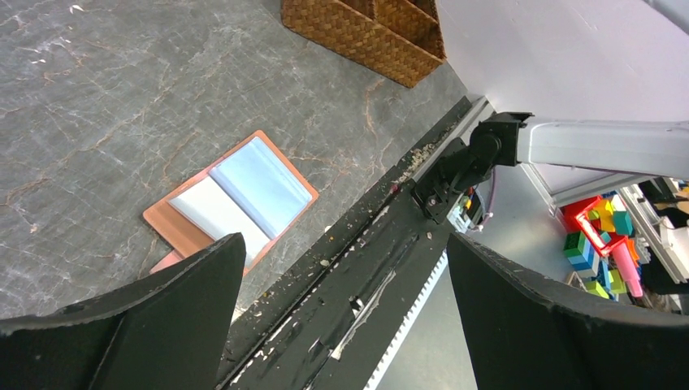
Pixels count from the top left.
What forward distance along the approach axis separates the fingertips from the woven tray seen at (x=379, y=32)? 42.5 centimeters
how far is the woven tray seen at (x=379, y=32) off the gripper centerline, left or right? Right by 4.6 centimeters
